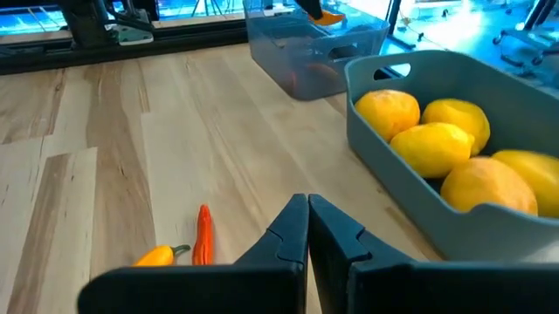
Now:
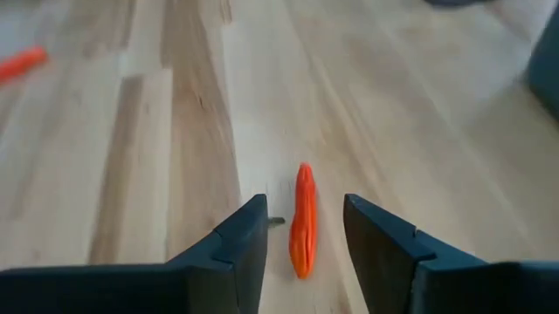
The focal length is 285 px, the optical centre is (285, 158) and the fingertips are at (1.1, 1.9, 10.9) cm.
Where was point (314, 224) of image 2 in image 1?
[211, 245]
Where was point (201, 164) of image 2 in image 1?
[122, 216]
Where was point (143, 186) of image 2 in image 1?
[68, 237]
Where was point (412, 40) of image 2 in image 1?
[282, 121]
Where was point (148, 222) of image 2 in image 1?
[72, 265]
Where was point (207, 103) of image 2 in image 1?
[128, 171]
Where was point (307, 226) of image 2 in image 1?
[205, 246]
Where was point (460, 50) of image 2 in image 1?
[313, 128]
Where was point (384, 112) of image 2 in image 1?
[263, 169]
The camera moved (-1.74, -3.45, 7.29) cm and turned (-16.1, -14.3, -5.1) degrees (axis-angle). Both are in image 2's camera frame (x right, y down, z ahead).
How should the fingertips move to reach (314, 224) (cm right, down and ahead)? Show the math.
In image 1: (211, 245)
Lens distortion: small
With the camera's turn undone = (211, 245) rotated by (16.1, 14.3, 5.1) degrees = (282, 157)
Disparity in y = 157 - 224 = -67 px
Pixels from centre = 157 - 158 = -1 px
Depth = (focal length * move down - pixels from centre * move ahead) / disparity = (285 * (-3.45) - (-1) * 7.29) / (-67) = (-983.25 - (-7.29)) / (-67) = -975.96 / (-67) = 14.6 cm
Right of the camera = (x - centre x) * depth / focal length = (314 - 285) * 14.6 / 285 = 1.5 cm
Down from the camera = (y - centre y) * depth / focal length = (224 - 158) * 14.6 / 285 = 3.4 cm
Offset = (right, down, depth) - fingertips = (1.5, 3.4, 14.6) - (1.1, 1.9, 10.9) = (0.4, 1.5, 3.7) cm
Between the fingers? no
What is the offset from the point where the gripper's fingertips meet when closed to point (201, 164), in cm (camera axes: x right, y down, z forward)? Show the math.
In image 1: (122, 216)
Lens distortion: small
With the camera's turn undone = (122, 216) rotated by (16.1, 14.3, 5.1) degrees = (207, 123)
Disparity in y = 123 - 164 = -41 px
Pixels from centre = 123 - 158 = -35 px
Depth = (focal length * move down - pixels from centre * move ahead) / disparity = (285 * (-3.45) - (-35) * 7.29) / (-41) = (-983.25 - (-255.15)) / (-41) = -728.1 / (-41) = 17.8 cm
Right of the camera = (x - centre x) * depth / focal length = (201 - 285) * 17.8 / 285 = -5.2 cm
Down from the camera = (y - centre y) * depth / focal length = (164 - 158) * 17.8 / 285 = 0.4 cm
Offset = (right, down, depth) - fingertips = (-5.2, 0.4, 17.8) - (1.1, 1.9, 10.9) = (-6.3, -1.5, 6.9) cm
Between the fingers? no
